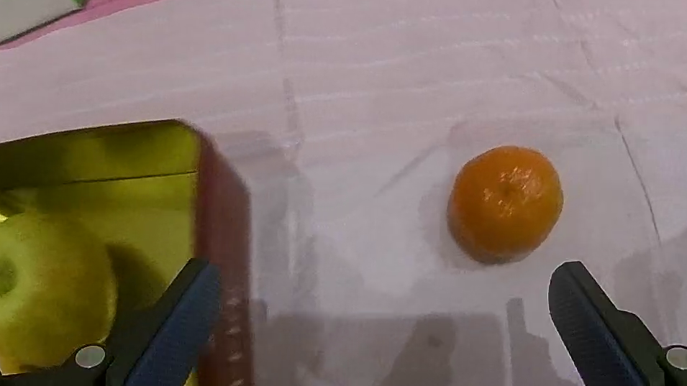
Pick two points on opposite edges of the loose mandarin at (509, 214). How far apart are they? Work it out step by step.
True span ≈ 4.0 cm
Opposite edges: (479, 155), (529, 253)
Apparent span = √((529 - 479)² + (253 - 155)²) = 110 px
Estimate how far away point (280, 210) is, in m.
0.177
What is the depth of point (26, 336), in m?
0.104
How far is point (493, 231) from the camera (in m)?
0.147
